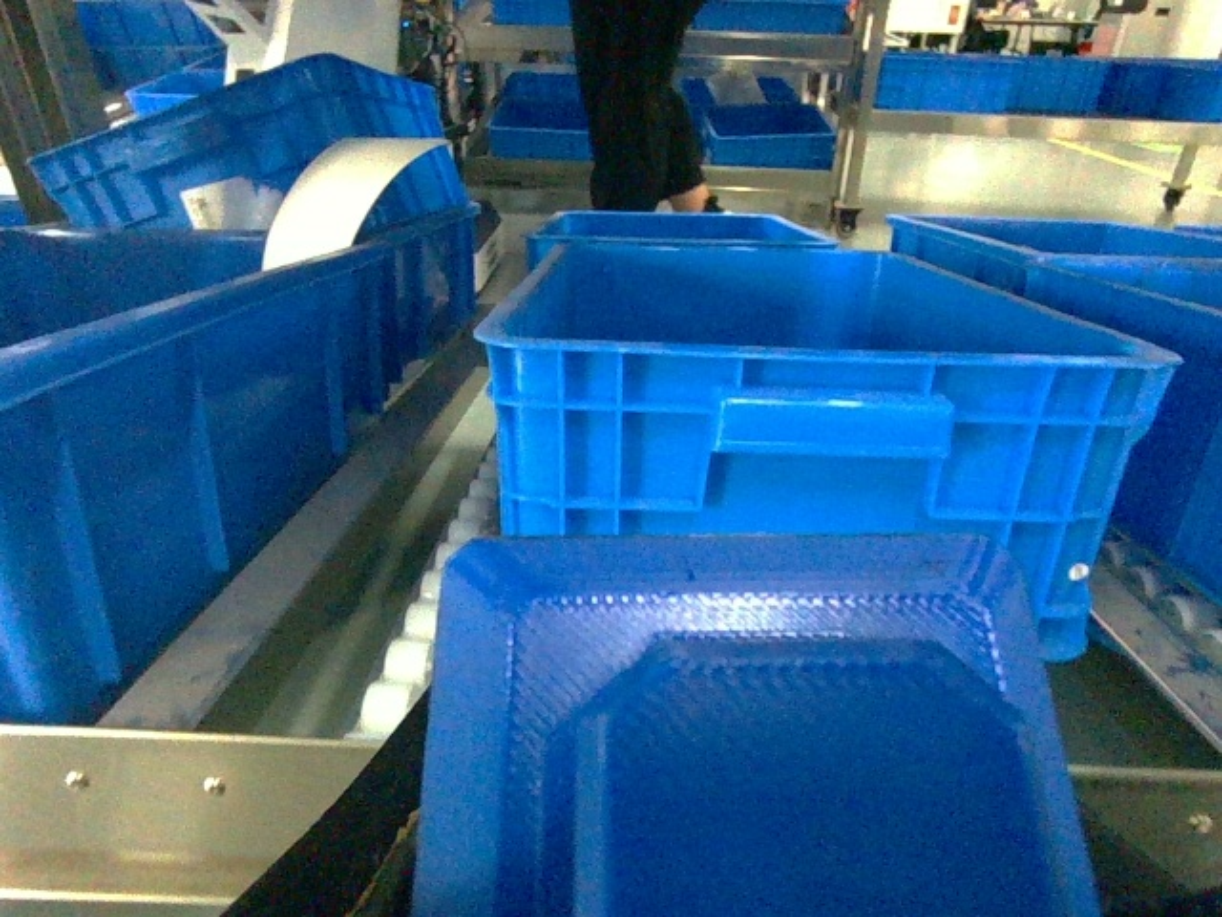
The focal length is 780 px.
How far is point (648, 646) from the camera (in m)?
0.080
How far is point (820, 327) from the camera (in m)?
0.748
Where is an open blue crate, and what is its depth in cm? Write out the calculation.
Pixel: (821, 381)
Endpoints: (478, 339), (1116, 487)
Span in the image = sqrt((1116 - 478)^2 + (487 - 339)^2) = 655 px
Actual span ≈ 31.0 cm
Distance from the camera = focal length * actual span / span in the image = 780 * 31.0 / 655 = 36.9 cm
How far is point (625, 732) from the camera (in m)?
0.075
